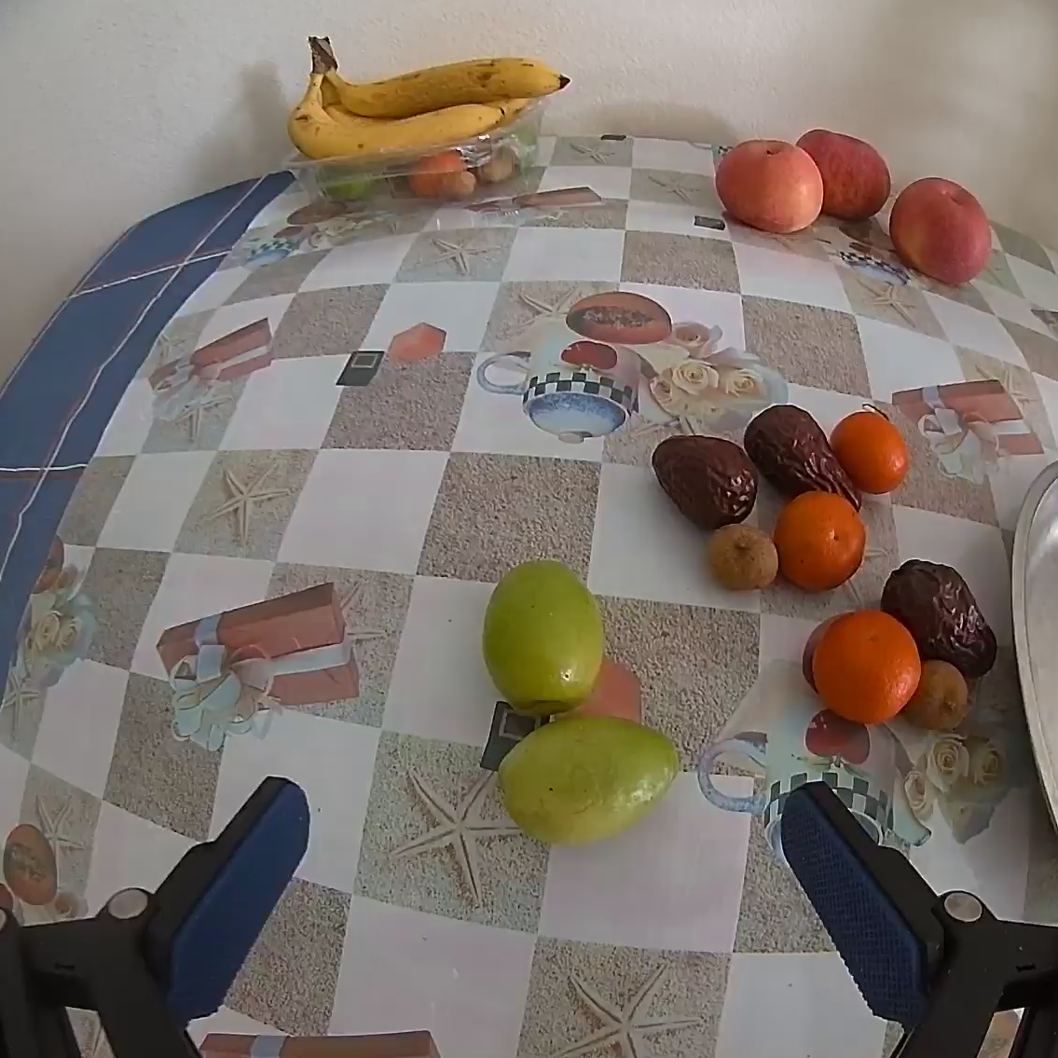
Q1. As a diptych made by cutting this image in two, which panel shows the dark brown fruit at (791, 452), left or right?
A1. right

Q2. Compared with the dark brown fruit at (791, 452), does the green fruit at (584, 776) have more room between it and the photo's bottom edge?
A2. no

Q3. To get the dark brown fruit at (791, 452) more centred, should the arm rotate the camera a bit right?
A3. yes

